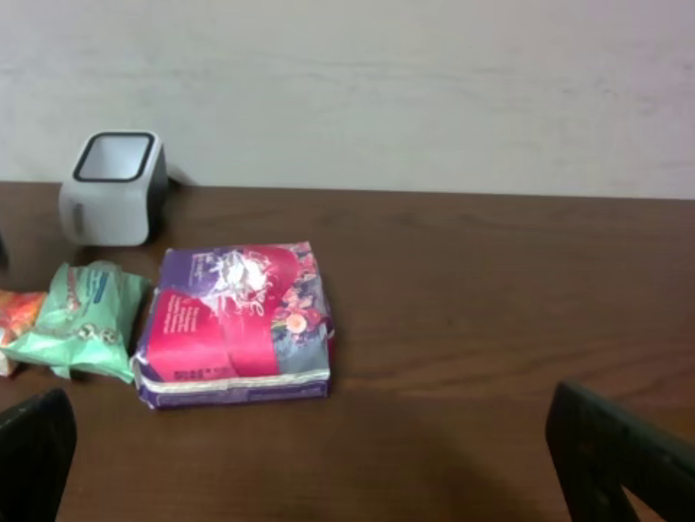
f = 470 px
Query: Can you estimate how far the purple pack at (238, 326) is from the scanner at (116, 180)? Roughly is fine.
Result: About 0.25 m, straight-line.
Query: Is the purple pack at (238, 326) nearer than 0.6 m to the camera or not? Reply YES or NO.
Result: YES.
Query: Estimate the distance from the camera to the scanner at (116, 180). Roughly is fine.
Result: 0.44 m.
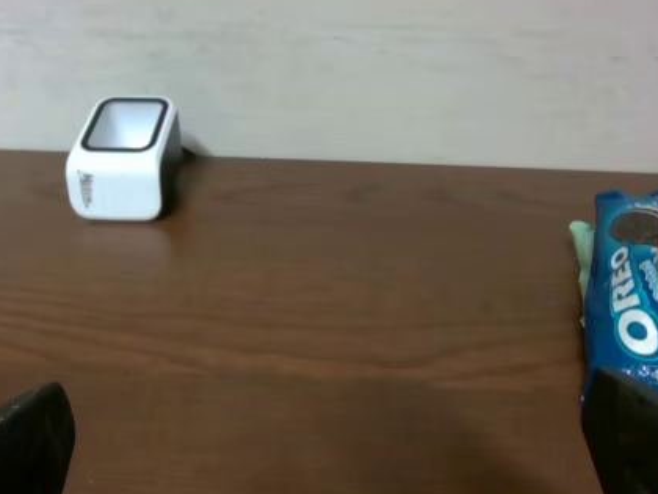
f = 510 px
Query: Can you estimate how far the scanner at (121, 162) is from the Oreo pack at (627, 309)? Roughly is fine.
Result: About 0.41 m, straight-line.
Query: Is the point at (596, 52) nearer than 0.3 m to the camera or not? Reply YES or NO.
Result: NO.
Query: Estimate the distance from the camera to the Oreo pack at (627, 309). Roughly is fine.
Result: 0.32 m.
